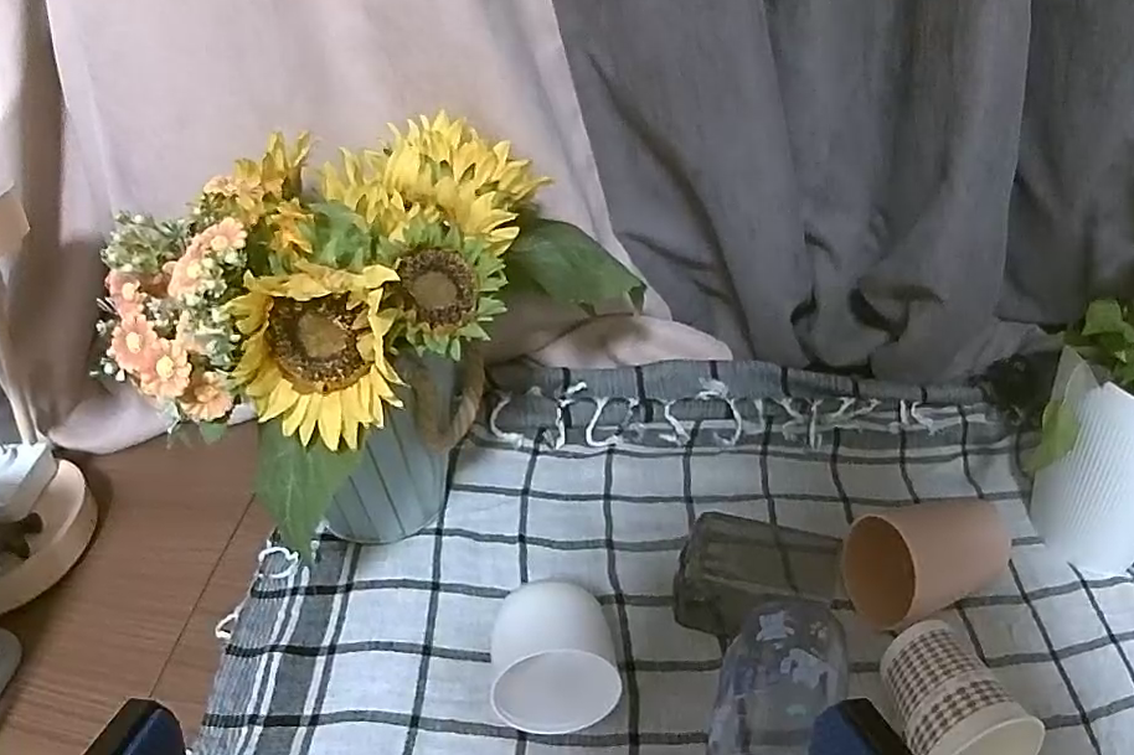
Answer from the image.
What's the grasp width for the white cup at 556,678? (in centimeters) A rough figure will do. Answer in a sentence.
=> From the image, the width of the white cup at 556,678 is estimated at 6 centimeters.
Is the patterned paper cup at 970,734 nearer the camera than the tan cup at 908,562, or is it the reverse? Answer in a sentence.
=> Comparing the patterned paper cup at 970,734 and the tan cup at 908,562, the smaller distance from the camera belongs to the patterned paper cup.
